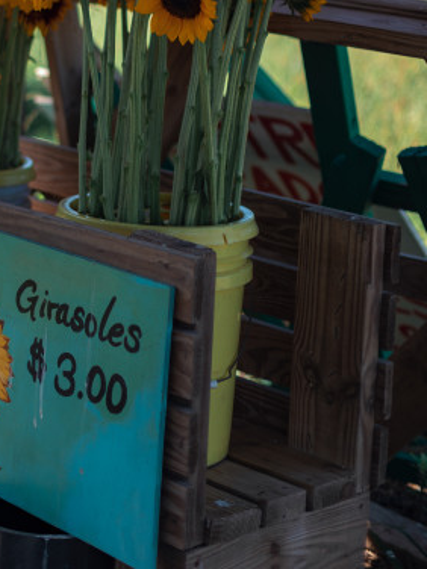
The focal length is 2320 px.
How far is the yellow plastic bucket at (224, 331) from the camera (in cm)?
328.0
